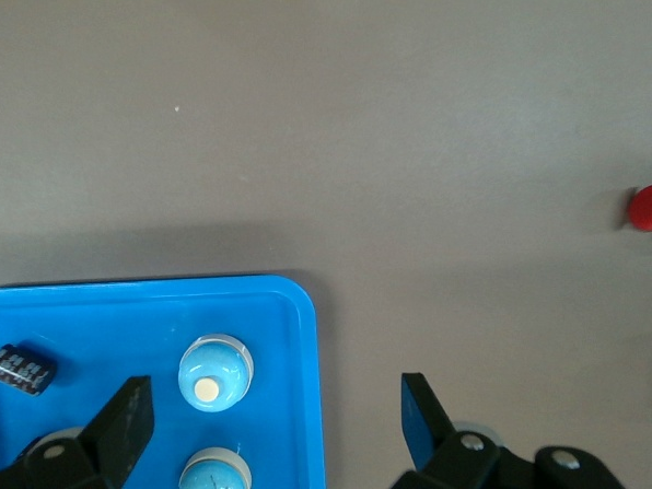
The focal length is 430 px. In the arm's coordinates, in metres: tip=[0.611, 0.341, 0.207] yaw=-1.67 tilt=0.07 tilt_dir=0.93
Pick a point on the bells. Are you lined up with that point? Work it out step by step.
Bells: pixel (214, 372)
Where the gripper would land: (303, 276)
Gap right in the image ≈ -0.071 m
Gap up in the image ≈ -0.072 m
Image right, in the arm's axes = (cos(yaw), sin(yaw)) = (cos(-1.67), sin(-1.67)) = (-0.099, -0.995)
Image up, in the arm's axes = (-sin(yaw), cos(yaw)) = (0.995, -0.099)
Move = gap right · image right + gap up · image up = -0.071 · (-0.099, -0.995) + (-0.072) · (0.995, -0.099) = (-0.065, 0.078) m
Target = tip + move = (0.611, 0.341) + (-0.065, 0.078) = (0.546, 0.419) m
Length of the move = √((-0.065)² + 0.078²) = 0.102 m
Lined up (within 0.02 m)? 0.102 ≥ 0.02, so no
